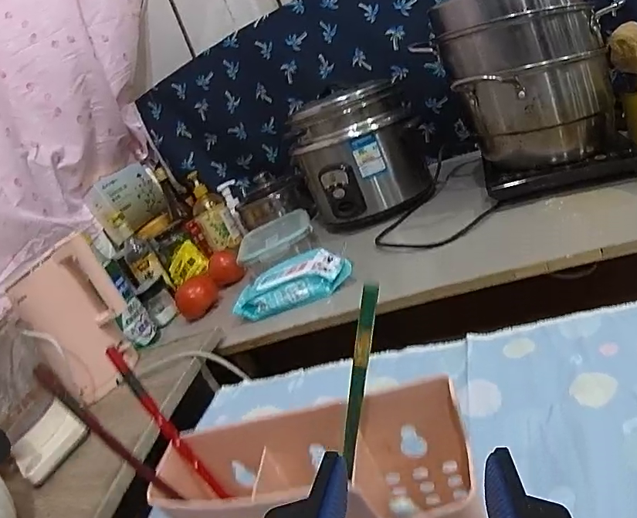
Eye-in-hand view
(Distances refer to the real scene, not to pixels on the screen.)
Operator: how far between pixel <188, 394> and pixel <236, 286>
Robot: About 34.4 cm.
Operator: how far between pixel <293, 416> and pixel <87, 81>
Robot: About 111.0 cm.
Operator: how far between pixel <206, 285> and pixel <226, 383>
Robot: About 24.6 cm.
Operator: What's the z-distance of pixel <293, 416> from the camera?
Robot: About 26.7 cm.
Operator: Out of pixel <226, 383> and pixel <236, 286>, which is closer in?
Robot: Pixel <226, 383>.
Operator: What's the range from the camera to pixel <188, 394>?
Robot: About 63.4 cm.
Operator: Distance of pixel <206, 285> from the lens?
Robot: About 89.7 cm.
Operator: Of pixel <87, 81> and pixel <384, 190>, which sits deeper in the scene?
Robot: Pixel <87, 81>.
